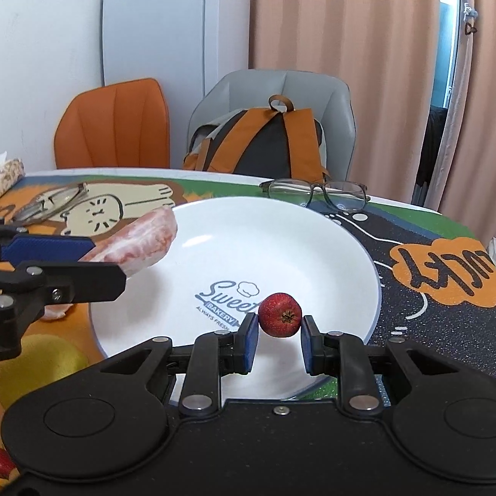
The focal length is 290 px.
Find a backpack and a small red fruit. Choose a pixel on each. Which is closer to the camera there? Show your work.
Backpack: pixel (268, 142), depth: about 61.7 cm
Small red fruit: pixel (280, 314), depth: about 14.2 cm
Compare the depths: 14.2 < 61.7
Answer: small red fruit
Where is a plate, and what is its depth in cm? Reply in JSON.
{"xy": [238, 250], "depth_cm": 25.0}
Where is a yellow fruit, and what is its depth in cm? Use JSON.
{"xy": [47, 359], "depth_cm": 10.2}
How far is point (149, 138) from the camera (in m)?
0.858
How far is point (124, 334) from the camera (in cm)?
15.1
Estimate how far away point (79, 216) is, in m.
0.312
